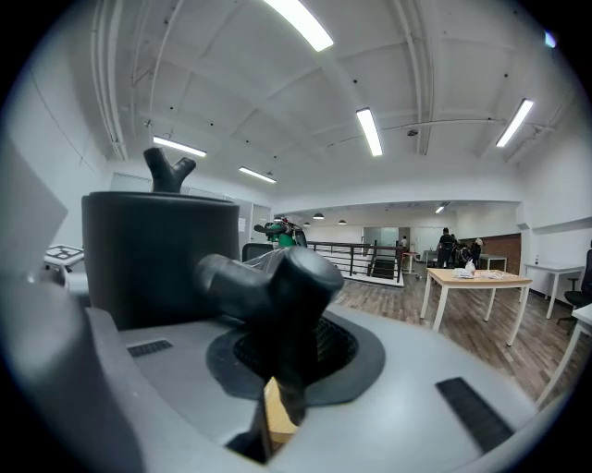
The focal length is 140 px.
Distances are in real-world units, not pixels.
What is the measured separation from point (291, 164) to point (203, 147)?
2782 millimetres

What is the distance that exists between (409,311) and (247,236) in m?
4.928

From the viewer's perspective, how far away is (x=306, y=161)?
4154 mm

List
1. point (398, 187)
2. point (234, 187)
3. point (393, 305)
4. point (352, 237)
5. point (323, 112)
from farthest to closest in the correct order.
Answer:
point (352, 237) > point (234, 187) > point (398, 187) > point (323, 112) > point (393, 305)

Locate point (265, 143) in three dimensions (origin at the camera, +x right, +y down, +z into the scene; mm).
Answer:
(-896, -2504, 3454)

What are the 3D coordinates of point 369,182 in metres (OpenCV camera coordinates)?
(1.955, -1.410, 3.486)

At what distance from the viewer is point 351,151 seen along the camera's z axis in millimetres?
3453

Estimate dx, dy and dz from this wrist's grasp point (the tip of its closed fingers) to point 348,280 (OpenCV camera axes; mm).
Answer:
(1306, 1162, 3326)

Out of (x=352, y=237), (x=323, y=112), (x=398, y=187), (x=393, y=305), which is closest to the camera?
(x=393, y=305)

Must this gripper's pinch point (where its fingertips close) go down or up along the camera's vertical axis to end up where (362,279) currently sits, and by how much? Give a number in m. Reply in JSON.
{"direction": "down", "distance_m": 1.111}

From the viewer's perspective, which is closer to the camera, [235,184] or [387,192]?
[387,192]

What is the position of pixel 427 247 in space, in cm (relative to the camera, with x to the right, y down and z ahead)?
(488.6, 50.7, 417.5)

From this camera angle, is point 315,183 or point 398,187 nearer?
point 398,187

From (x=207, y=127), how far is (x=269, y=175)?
2.044m

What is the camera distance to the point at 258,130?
2.946m

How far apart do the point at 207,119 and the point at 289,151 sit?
233.1cm

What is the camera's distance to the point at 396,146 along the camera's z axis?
2.731m

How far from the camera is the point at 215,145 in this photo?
3235 millimetres

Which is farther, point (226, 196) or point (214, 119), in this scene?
point (226, 196)

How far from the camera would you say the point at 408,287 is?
8.744ft

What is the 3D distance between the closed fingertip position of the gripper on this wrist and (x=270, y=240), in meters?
1.341

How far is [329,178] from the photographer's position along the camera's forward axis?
166.57 inches

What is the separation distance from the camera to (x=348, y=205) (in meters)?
3.856

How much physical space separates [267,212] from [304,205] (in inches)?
64.91

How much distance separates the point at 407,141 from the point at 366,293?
3.610m

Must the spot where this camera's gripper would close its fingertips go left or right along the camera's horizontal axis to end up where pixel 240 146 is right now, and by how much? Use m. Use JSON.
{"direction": "left", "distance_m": 1.662}

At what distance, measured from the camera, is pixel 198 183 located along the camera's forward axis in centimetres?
353.5
